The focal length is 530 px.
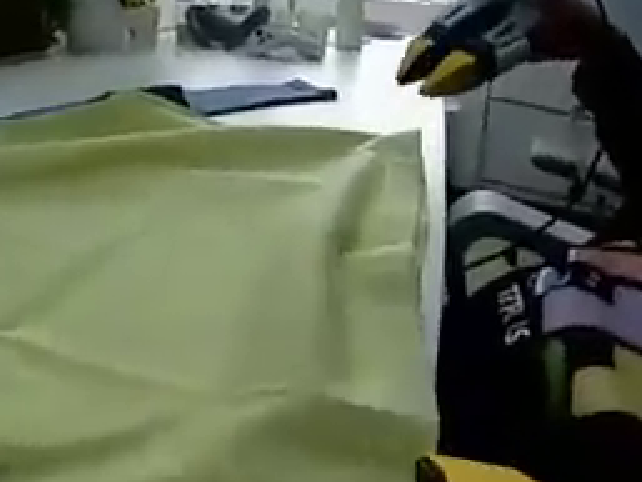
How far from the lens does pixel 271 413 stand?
0.456 ft

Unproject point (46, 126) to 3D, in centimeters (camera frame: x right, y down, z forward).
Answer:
(-20.2, -8.7, 34.4)

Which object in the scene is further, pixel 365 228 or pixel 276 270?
pixel 365 228

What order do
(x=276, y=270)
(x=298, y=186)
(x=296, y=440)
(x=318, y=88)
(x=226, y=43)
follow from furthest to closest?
(x=226, y=43)
(x=318, y=88)
(x=298, y=186)
(x=276, y=270)
(x=296, y=440)

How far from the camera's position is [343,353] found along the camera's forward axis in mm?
165

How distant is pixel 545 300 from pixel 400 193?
0.11 meters

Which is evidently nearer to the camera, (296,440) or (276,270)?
(296,440)

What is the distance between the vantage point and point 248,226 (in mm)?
238

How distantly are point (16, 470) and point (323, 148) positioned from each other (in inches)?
10.85

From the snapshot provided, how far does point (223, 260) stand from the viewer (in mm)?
208

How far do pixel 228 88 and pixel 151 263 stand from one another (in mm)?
404

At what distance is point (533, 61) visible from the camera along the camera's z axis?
396mm

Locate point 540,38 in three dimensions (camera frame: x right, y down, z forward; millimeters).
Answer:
(189, -162, 385)

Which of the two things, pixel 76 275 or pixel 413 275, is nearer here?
pixel 76 275

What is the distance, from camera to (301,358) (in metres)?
0.16

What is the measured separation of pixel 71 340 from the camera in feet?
0.51

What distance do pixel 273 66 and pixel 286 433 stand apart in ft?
2.37

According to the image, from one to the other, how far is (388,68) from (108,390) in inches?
32.78

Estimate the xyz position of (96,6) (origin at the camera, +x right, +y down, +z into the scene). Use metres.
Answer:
(-0.420, -0.464, 0.879)

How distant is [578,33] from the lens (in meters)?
0.40

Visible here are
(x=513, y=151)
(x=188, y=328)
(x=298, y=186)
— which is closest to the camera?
(x=188, y=328)

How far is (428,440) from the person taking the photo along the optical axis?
13.4 centimetres

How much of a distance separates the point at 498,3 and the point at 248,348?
0.36m
